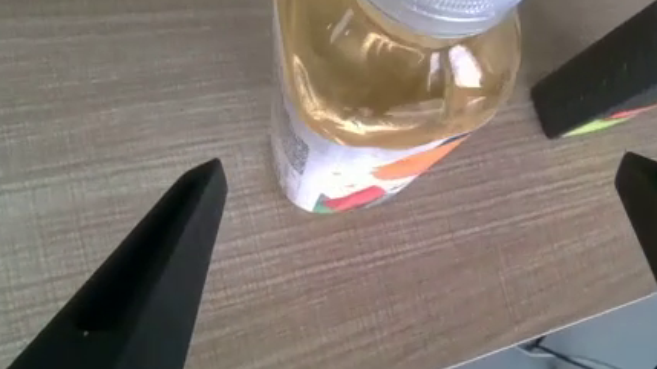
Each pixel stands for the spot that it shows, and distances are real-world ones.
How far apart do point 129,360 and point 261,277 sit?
0.179 m

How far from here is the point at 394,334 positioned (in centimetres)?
25.5

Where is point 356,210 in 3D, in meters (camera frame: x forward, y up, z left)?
(0.268, -0.014, -0.015)

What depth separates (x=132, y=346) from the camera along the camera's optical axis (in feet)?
0.249

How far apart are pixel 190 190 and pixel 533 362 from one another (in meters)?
1.312

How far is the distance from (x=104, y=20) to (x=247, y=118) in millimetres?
87

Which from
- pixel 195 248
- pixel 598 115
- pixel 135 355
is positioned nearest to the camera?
pixel 135 355

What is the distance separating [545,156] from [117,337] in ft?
0.898

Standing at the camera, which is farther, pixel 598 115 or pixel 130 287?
pixel 598 115

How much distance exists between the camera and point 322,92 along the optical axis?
13.3cm

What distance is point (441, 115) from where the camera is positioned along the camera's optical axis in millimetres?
129

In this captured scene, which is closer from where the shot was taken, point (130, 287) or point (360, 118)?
point (130, 287)

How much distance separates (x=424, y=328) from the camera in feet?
0.846

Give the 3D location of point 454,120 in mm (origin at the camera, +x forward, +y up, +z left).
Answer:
(130, 17, -33)

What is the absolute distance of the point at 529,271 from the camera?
0.273m

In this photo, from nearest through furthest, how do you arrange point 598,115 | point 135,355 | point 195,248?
point 135,355
point 195,248
point 598,115

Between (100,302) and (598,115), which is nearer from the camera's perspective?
(100,302)

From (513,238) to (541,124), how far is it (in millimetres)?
75

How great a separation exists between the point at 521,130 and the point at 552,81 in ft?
0.111

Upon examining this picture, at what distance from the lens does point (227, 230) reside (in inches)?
10.06

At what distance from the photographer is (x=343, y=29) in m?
0.123

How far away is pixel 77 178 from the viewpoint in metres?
0.248

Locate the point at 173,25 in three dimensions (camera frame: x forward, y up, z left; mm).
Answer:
(273, 84, 81)
